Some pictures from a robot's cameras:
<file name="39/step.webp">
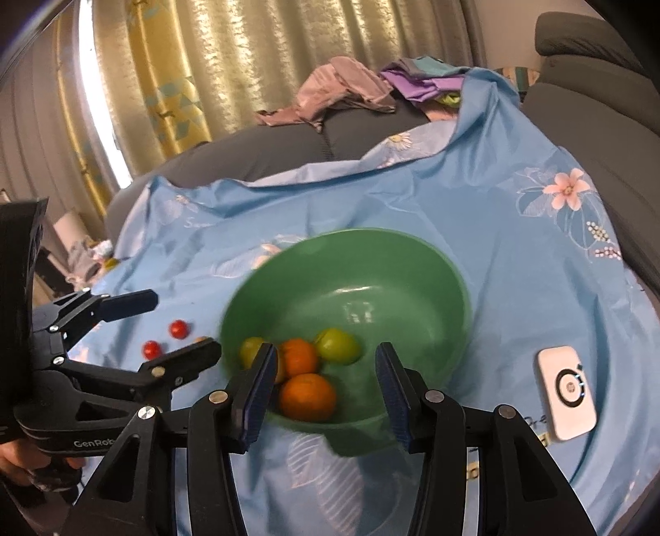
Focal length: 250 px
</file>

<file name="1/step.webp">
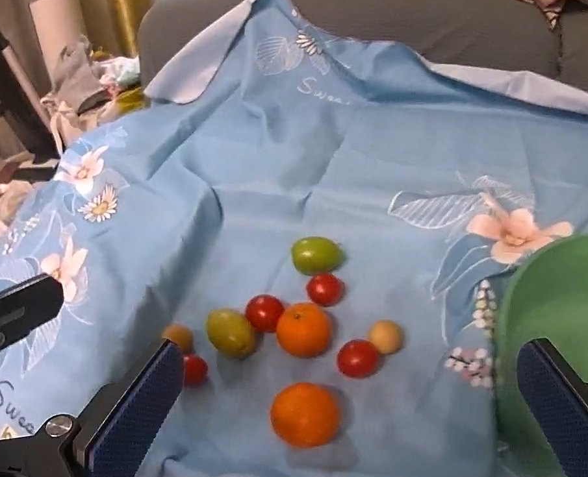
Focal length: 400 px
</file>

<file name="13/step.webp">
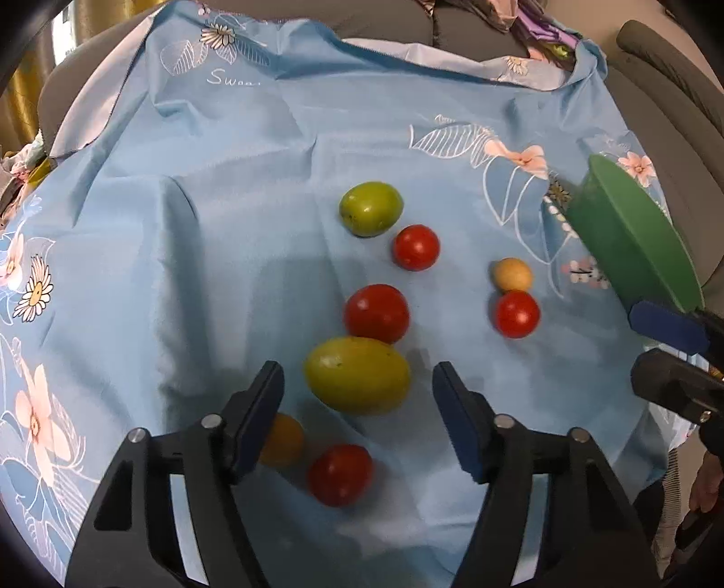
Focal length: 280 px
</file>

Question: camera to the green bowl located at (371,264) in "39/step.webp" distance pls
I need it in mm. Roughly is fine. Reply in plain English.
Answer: Approximately 272 mm.

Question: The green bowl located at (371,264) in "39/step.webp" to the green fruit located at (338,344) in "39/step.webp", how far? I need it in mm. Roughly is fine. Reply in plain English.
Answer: I get 99 mm.

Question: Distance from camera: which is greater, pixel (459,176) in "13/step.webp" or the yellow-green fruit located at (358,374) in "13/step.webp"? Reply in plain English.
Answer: Pixel (459,176) in "13/step.webp" is more distant.

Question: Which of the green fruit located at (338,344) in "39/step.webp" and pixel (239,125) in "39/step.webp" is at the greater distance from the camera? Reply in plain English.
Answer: Pixel (239,125) in "39/step.webp" is farther.

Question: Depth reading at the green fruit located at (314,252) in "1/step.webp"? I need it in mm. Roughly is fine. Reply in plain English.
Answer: The depth is 344 mm.

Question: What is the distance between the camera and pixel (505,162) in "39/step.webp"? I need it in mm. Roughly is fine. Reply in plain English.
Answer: Roughly 429 mm from the viewpoint.

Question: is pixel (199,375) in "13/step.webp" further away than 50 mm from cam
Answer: Yes.

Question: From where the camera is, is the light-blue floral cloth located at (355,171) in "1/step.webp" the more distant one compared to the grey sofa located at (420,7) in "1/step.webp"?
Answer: No.

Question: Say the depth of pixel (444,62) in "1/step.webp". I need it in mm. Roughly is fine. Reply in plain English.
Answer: I'd say 532 mm.

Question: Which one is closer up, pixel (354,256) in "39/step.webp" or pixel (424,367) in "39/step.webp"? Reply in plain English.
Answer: Pretty sure it's pixel (424,367) in "39/step.webp".

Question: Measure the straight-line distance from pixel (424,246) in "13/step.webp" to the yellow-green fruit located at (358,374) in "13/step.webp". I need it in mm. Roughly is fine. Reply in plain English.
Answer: 86 mm or so.

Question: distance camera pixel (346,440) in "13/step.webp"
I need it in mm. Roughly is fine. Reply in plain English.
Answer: 116 mm or so.

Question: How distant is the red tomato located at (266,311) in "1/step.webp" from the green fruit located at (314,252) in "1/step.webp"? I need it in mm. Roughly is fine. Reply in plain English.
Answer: 68 mm or so.

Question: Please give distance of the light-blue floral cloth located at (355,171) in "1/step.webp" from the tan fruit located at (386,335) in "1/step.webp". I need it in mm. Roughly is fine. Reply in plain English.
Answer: They're about 217 mm apart.

